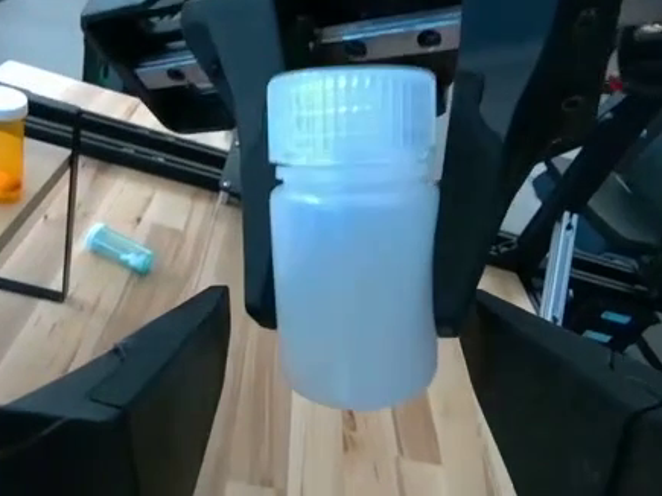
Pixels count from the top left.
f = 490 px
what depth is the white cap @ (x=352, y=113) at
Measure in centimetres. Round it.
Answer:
9
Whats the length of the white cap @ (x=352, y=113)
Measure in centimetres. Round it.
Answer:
3
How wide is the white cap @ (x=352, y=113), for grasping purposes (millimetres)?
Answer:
16
